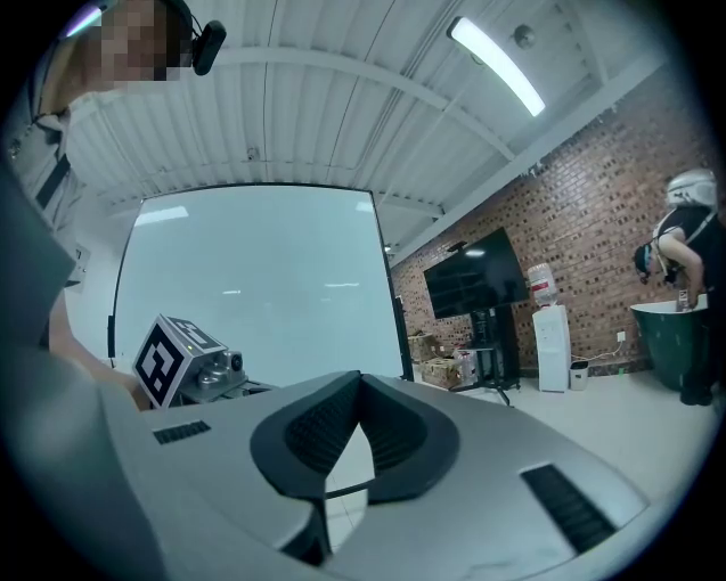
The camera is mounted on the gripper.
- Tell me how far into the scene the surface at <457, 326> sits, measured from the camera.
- 2.633 m.
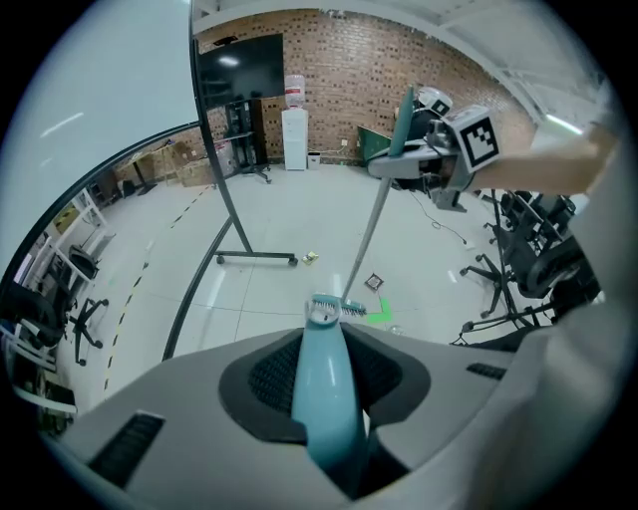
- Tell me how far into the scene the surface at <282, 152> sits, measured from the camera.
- 2.137 m.
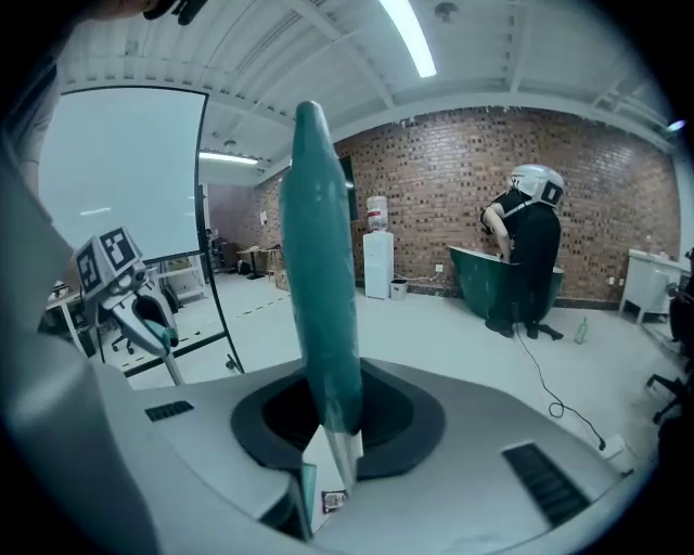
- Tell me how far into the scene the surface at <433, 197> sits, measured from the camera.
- 1.737 m.
